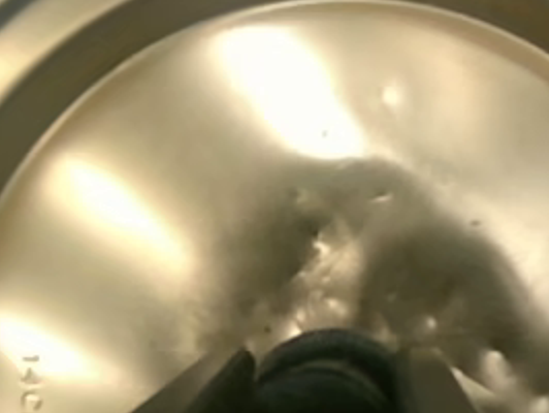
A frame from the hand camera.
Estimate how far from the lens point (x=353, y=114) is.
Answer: 13.8 centimeters
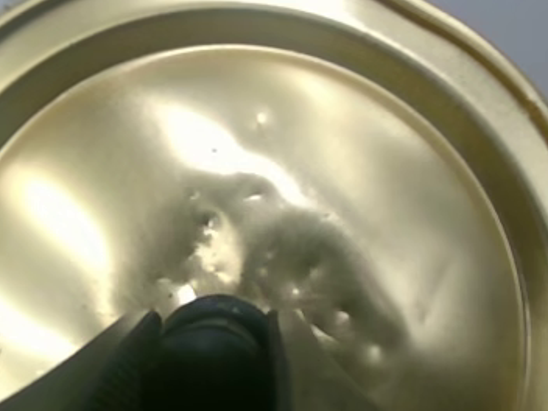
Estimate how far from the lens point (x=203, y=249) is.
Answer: 15.1 centimeters
